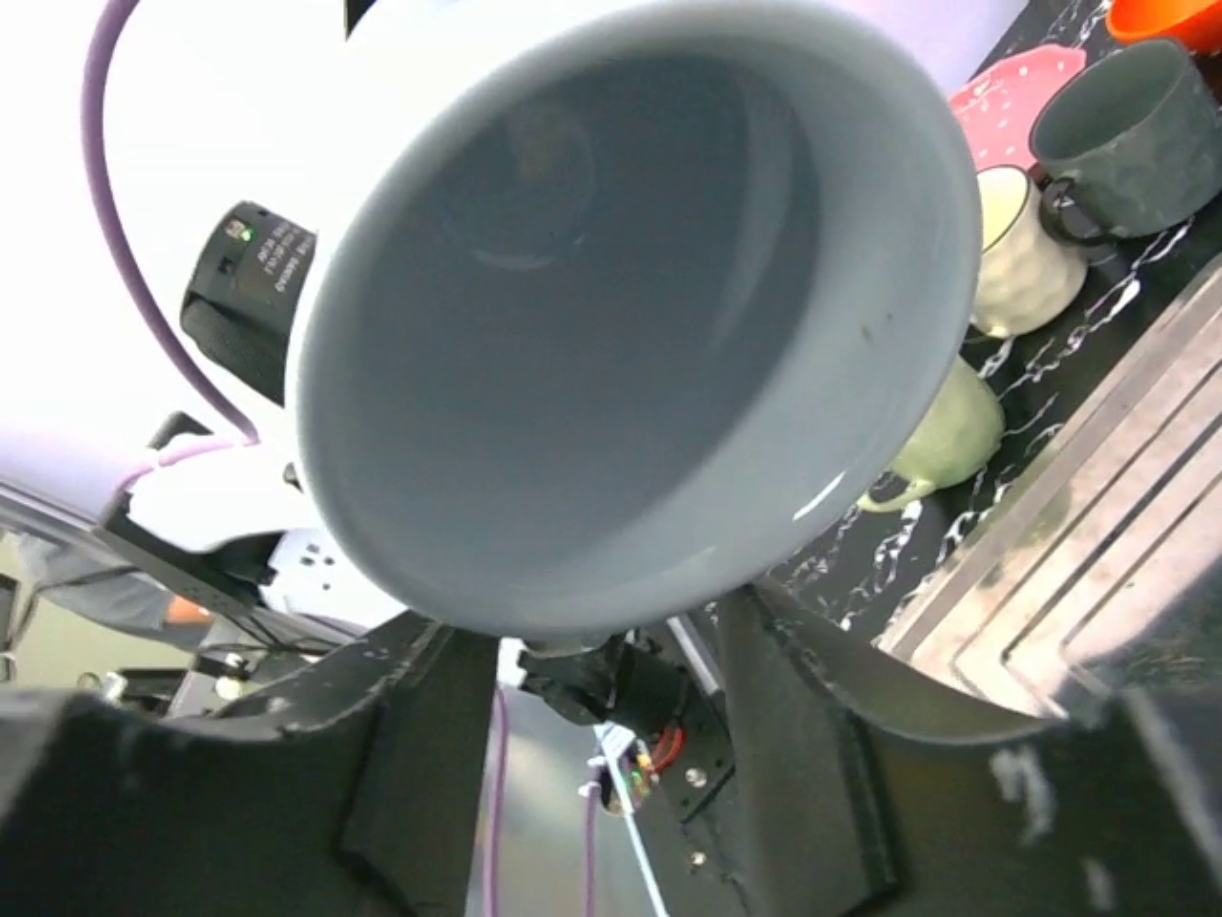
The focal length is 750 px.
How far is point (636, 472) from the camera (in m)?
0.124
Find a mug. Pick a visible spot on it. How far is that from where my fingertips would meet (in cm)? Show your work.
Where the fingertips would meet: pixel (609, 564), depth ≈ 14.9 cm
Mug: pixel (957, 438), depth ≈ 47.6 cm
Forward = object depth - fingertip depth = 47.6 - 14.9 = 32.7 cm
Right of the fingertips ≈ 21.8 cm
Down from the fingertips ≈ -3.7 cm
Straight-line distance = √(forward² + right² + down²) = √(32.7² + 21.8² + (-3.7)²) = 39.5 cm
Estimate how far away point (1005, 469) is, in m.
0.482
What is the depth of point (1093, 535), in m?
0.413
